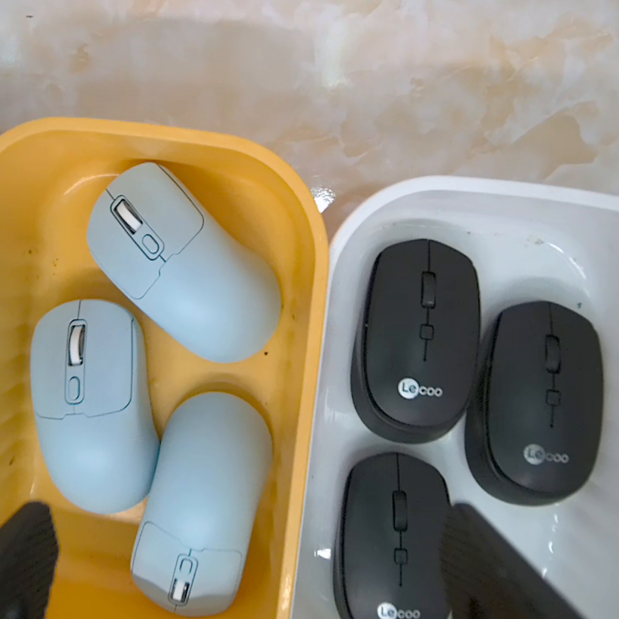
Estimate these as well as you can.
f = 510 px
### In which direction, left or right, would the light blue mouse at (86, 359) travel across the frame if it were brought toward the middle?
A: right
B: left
A

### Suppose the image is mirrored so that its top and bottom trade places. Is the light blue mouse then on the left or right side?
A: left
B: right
A

